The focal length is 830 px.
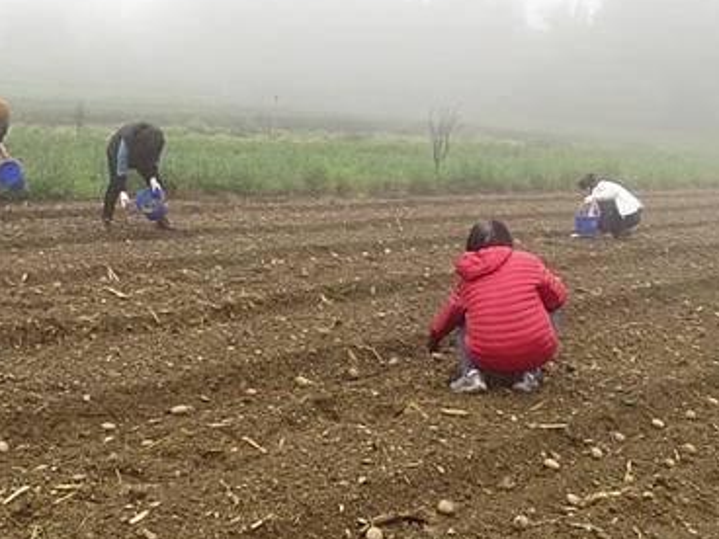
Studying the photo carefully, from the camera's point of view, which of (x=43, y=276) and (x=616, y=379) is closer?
(x=616, y=379)

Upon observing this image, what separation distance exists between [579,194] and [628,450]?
1390 cm

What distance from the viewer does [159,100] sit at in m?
53.4

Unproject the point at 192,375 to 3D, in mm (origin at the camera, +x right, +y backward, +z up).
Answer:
(-1125, -5506, -716)

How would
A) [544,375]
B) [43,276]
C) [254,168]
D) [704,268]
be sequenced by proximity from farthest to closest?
1. [254,168]
2. [704,268]
3. [43,276]
4. [544,375]

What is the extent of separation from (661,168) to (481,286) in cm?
2056

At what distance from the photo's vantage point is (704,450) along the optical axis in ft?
17.3

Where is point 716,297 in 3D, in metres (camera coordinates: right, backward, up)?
(3.81, -9.30, -0.30)

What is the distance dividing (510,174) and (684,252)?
735 cm

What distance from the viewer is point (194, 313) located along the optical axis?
270 inches

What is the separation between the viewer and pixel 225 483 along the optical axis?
4.22m

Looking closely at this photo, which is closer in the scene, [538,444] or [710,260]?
[538,444]

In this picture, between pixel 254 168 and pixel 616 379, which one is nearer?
pixel 616 379

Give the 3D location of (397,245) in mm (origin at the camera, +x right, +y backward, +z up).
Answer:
(468, -10511, 310)

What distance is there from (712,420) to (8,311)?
5242 millimetres

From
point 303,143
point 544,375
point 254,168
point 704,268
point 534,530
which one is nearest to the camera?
point 534,530

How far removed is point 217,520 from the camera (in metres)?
3.87

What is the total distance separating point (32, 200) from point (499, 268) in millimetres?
8236

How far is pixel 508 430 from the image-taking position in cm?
513

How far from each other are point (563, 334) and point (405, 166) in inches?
441

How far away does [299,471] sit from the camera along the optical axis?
4393 millimetres

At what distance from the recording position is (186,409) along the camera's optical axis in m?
5.05

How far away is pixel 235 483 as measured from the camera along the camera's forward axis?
4223 mm
